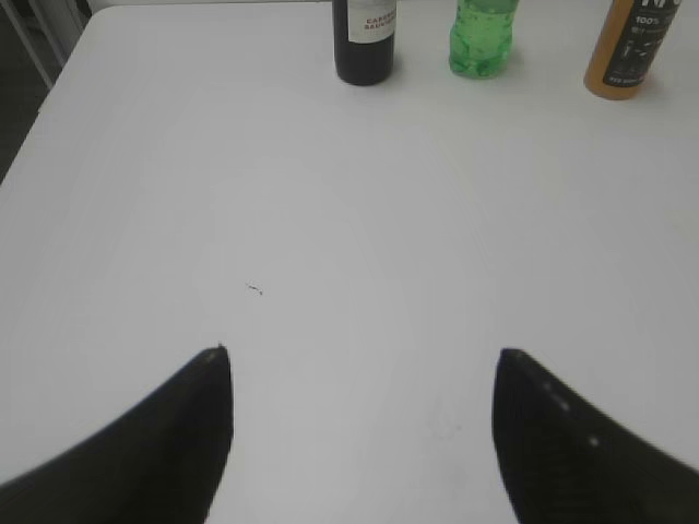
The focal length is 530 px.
The off-center distance of the green bottle from the gripper centerline is 4.5 in to the right.
Along the camera's viewing axis, the green bottle is 19.3 in out.
Looking through the wrist camera, the vertical separation between the gripper's forward line and the green bottle is 3.3 in up.
